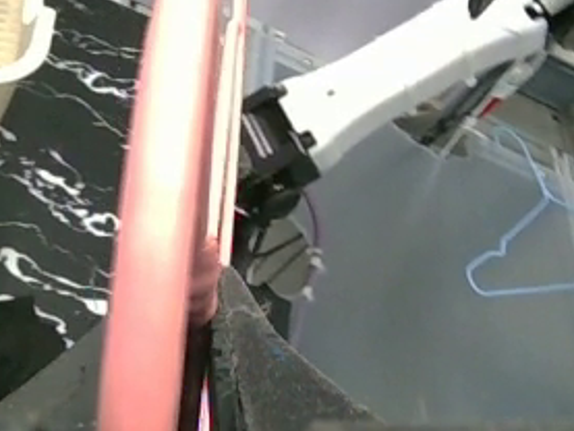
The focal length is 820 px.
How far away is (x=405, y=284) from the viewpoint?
0.812 m

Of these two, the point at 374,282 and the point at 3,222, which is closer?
the point at 3,222

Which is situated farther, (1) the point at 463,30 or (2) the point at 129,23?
(2) the point at 129,23

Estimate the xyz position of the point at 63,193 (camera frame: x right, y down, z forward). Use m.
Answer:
(-0.185, -0.018, 0.657)

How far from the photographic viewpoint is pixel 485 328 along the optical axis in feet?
2.752

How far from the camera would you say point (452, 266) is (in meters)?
0.865

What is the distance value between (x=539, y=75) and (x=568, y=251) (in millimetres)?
1889

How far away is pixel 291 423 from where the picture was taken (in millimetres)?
78

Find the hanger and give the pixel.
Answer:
(164, 297)

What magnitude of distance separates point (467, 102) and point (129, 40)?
15.05 inches

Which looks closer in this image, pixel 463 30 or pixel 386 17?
pixel 463 30

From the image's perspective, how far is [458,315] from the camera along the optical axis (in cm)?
82.8

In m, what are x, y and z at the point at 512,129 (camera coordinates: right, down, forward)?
(0.287, -0.112, 1.070)

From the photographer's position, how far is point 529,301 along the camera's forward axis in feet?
2.952

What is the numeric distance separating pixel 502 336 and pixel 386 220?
162mm

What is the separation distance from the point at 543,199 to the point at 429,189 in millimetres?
188

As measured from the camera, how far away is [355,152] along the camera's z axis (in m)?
0.886

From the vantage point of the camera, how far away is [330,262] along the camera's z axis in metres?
0.775
